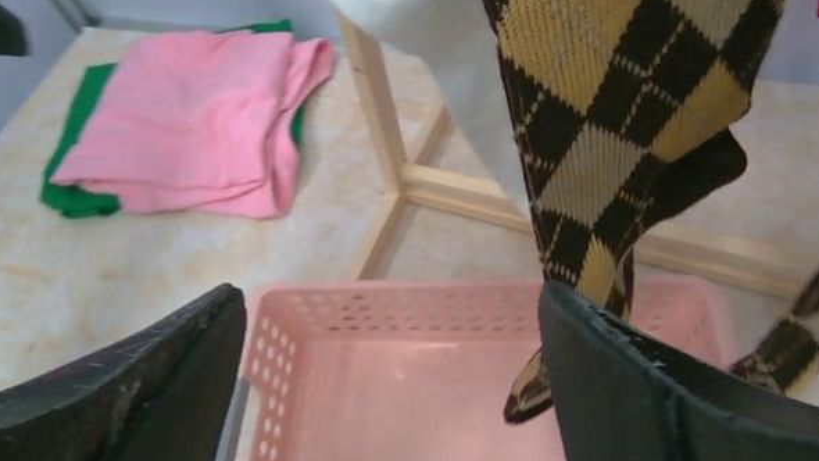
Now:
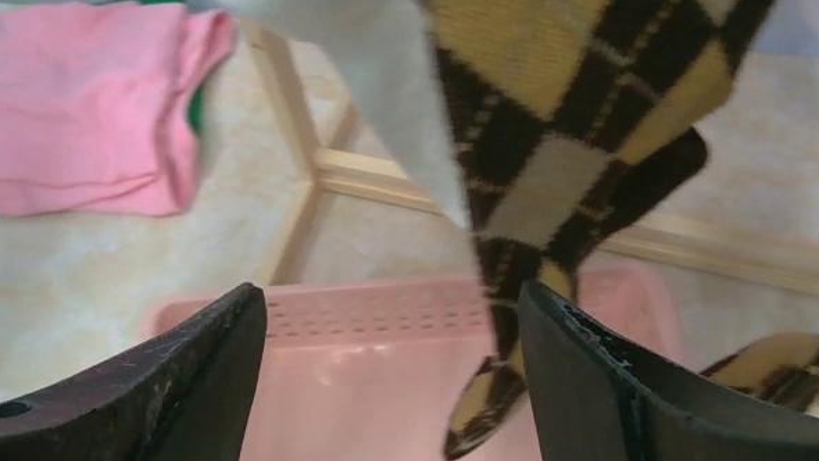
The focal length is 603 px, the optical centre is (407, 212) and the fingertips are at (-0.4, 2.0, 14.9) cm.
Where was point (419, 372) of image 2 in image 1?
[488, 373]
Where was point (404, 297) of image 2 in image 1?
[477, 298]
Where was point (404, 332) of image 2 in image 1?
[476, 333]
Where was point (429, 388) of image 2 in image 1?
[496, 388]
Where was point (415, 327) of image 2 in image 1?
[487, 328]
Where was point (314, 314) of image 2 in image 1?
[394, 309]
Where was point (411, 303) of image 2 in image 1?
[483, 304]
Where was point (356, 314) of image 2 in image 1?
[432, 312]
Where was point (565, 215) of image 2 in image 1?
[608, 199]
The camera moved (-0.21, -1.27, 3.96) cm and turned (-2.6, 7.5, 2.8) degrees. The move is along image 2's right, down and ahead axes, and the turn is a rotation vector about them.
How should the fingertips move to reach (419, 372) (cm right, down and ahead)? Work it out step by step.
Match in image 1: (488, 373)
Lens distortion: small
With the camera's turn undone = (488, 373) rotated by (2.6, -7.5, -2.8) degrees = (415, 340)
Parallax in y = 340 − 372 = -32 px
Pixels from centre = 340 − 212 = 128 px
Depth = (focal length × move down − pixels from centre × move ahead) ÷ parallax = (603 × (-1.27) − 128 × 3.96) ÷ (-32) = (-765.81 − 506.88) ÷ (-32) = -1272.69 ÷ (-32) = 39.8 cm
Right of the camera = (x − centre x) × depth ÷ focal length = (419 − 407) × 39.8 ÷ 603 = 0.8 cm
Down from the camera = (y − centre y) × depth ÷ focal length = (372 − 212) × 39.8 ÷ 603 = 10.6 cm
From the fingertips = (right, down, depth) − fingertips = (0.8, 10.6, 39.8) − (-0.4, 2.0, 14.9) = (1.2, 8.6, 24.9) cm
Between the fingers? no
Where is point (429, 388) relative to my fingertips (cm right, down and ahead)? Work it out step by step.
Match in image 1: (496, 388)
Lens distortion: small
With the camera's turn undone = (496, 388) rotated by (2.6, -7.5, -2.8) degrees = (423, 354)
Parallax in y = 354 − 388 = -34 px
Pixels from centre = 354 − 212 = 142 px
Depth = (focal length × move down − pixels from centre × move ahead) ÷ parallax = (603 × (-1.27) − 142 × 3.96) ÷ (-34) = (-765.81 − 562.32) ÷ (-34) = -1328.13 ÷ (-34) = 39.1 cm
Right of the camera = (x − centre x) × depth ÷ focal length = (429 − 407) × 39.1 ÷ 603 = 1.4 cm
Down from the camera = (y − centre y) × depth ÷ focal length = (388 − 212) × 39.1 ÷ 603 = 11.4 cm
From the fingertips = (right, down, depth) − fingertips = (1.4, 11.4, 39.1) − (-0.4, 2.0, 14.9) = (1.8, 9.4, 24.2) cm
Between the fingers? no
